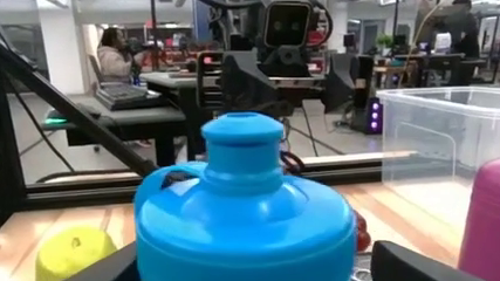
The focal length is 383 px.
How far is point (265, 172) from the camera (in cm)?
7.5
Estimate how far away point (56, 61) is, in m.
4.73
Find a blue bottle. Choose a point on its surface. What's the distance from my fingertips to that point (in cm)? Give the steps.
Where the fingertips would meet: pixel (264, 255), depth ≈ 10.9 cm
Blue bottle: pixel (245, 270), depth ≈ 6.4 cm
Ahead = object depth - fingertip depth = 6.4 - 10.9 = -4.5 cm
Right of the fingertips ≈ -0.8 cm
Down from the fingertips ≈ -0.5 cm
Straight-line distance = √(ahead² + right² + down²) = √((-4.5)² + (-0.8)² + (-0.5)²) = 4.6 cm
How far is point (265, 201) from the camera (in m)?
0.07
